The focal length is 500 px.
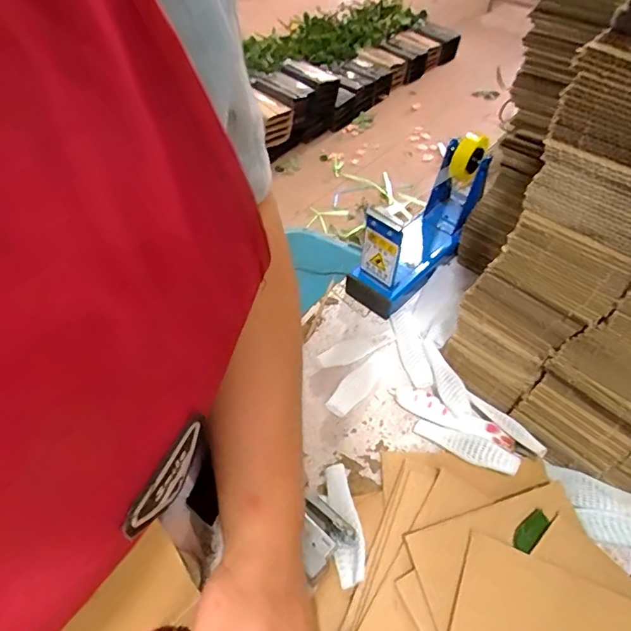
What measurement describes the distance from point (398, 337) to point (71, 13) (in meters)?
0.43

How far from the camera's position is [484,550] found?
1.164 ft

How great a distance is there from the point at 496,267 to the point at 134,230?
0.29m

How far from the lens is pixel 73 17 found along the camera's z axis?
128mm

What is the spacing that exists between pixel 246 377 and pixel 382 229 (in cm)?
24.7

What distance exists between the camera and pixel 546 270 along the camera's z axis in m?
0.34

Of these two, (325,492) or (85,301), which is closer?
(85,301)

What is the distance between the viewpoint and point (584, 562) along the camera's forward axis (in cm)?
35.2

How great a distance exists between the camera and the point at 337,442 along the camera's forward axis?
447 mm

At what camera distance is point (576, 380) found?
0.37 meters

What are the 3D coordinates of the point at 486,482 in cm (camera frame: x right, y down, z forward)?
(13.8, 13.4, 40.2)

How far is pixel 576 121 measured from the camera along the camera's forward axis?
0.895 feet

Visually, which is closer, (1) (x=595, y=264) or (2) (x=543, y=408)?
(1) (x=595, y=264)

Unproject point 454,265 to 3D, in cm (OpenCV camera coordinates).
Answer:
(16.7, -6.0, 60.2)

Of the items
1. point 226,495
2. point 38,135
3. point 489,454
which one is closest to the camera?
point 38,135

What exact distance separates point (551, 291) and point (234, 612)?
28.0cm

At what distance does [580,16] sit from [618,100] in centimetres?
13.6

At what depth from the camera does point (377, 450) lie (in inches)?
17.55

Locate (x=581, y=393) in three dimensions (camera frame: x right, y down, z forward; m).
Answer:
(0.204, 0.060, 0.384)

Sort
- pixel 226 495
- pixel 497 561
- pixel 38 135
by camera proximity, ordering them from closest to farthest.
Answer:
pixel 38 135 → pixel 226 495 → pixel 497 561

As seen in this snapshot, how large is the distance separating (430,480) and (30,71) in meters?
0.38

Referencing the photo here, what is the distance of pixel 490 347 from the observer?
425 mm

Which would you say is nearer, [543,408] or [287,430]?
[287,430]
